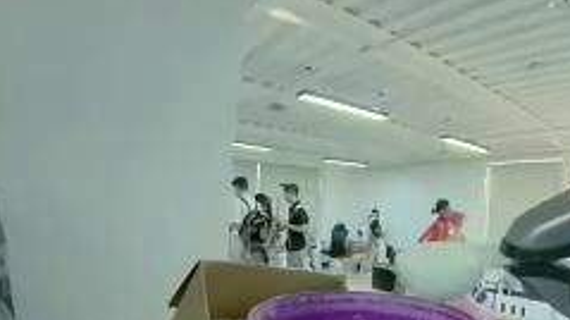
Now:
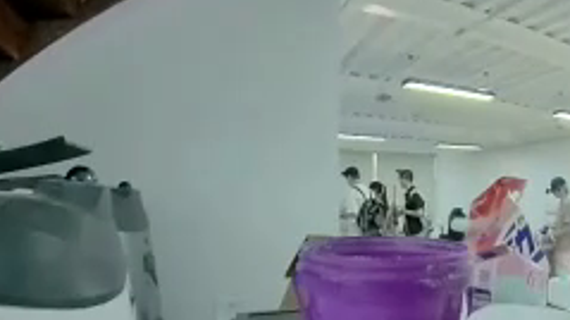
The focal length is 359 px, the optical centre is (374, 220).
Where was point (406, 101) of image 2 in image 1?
[298, 113]
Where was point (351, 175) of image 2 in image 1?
[240, 185]
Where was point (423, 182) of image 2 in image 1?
[308, 197]
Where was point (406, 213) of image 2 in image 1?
[290, 228]
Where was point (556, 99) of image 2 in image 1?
[444, 124]
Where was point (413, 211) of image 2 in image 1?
[297, 226]
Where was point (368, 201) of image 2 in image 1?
[252, 213]
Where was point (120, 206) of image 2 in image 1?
out of view
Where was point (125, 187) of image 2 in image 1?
out of view
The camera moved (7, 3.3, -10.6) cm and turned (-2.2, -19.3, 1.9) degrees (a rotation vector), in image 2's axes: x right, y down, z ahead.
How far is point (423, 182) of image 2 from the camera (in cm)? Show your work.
Match in image 1: (308, 197)
Lens distortion: small
With the camera's turn undone = (308, 197) rotated by (2.2, 19.3, -1.9) degrees = (429, 183)
Shift in x = 429 - 423 = 6 px, too small to triangulate
Depth by eye ≈ 515.3 cm
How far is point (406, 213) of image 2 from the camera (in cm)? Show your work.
Match in image 1: (290, 228)
Lens distortion: small
With the camera's turn undone = (290, 228) rotated by (2.2, 19.3, -1.9) degrees = (413, 215)
Shift in x = 413 - 406 = 7 px, too small to triangulate
Depth by eye ≈ 479.2 cm
